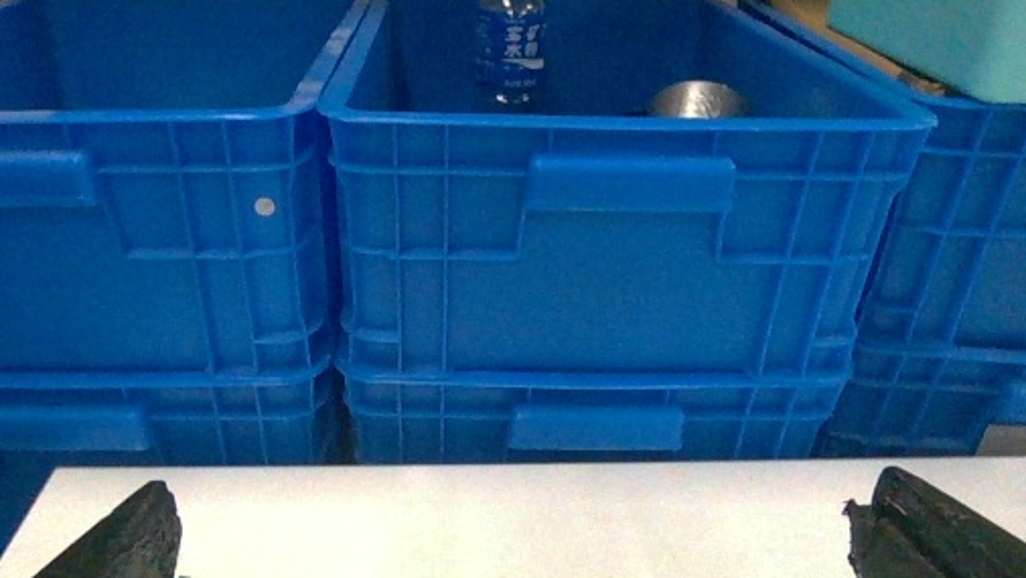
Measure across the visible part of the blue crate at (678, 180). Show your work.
Actual span ≈ 29.5 cm
Endpoints: (338, 177), (902, 183)
Span in the image = √((902 − 338)² + (183 − 177)²) = 564 px
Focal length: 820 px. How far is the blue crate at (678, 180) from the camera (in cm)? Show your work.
Distance = focal length × actual span / span in the image = 820 × 29.5 / 564 = 42.9 cm
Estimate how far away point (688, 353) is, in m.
0.479
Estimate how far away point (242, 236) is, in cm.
43.1
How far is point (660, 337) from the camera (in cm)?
47.2
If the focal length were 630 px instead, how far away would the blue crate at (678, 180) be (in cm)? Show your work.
Distance = focal length × actual span / span in the image = 630 × 29.5 / 564 = 33.0 cm
